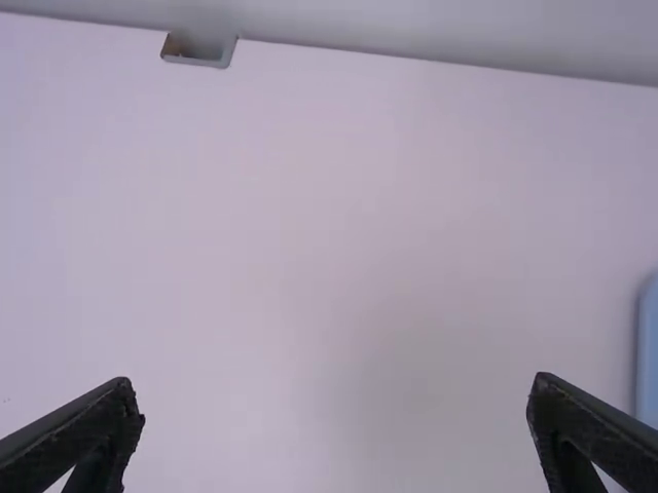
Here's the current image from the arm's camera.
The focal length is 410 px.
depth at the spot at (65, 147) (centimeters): 33.1
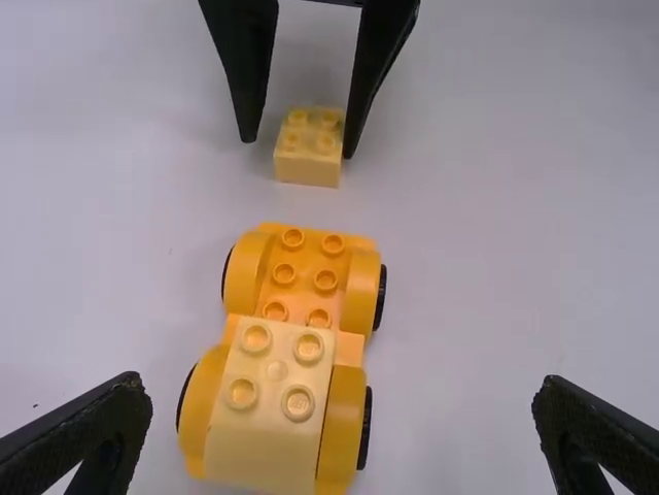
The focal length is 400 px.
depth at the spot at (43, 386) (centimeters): 15.2
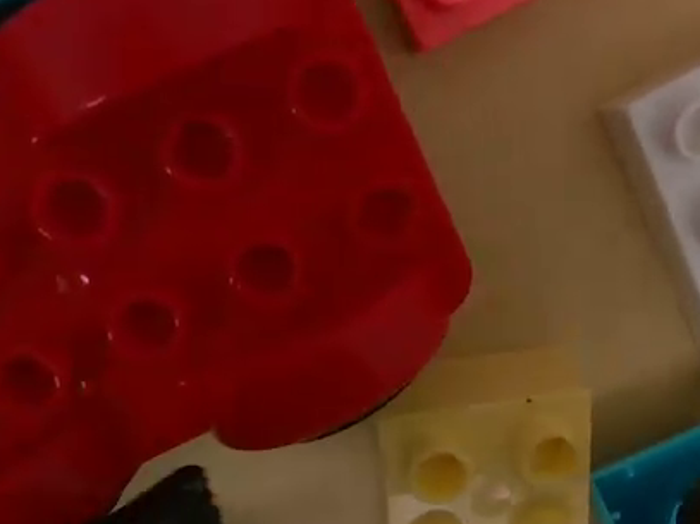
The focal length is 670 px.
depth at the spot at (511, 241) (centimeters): 11.1
